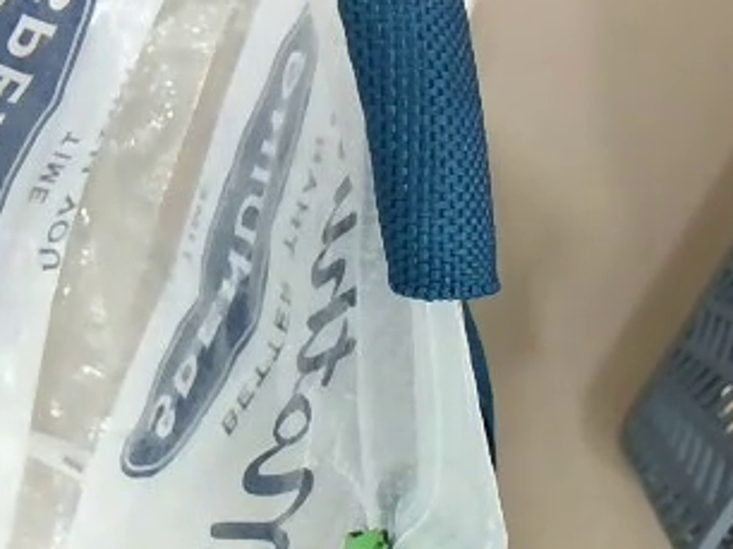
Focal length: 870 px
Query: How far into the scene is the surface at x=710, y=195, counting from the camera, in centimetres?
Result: approximately 29.3 cm
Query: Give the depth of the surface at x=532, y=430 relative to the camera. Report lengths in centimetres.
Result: approximately 30.8 cm
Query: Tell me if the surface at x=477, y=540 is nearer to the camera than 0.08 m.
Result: no
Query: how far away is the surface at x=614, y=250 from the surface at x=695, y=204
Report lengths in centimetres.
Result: approximately 3.5 cm
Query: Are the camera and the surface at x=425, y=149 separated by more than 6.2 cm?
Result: yes
